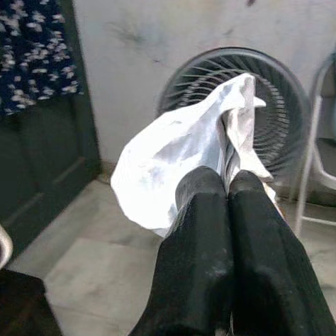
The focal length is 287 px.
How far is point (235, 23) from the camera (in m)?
1.07
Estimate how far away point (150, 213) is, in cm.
11.1
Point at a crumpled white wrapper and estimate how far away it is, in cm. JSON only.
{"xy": [191, 145], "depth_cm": 11.7}
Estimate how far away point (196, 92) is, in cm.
48.3
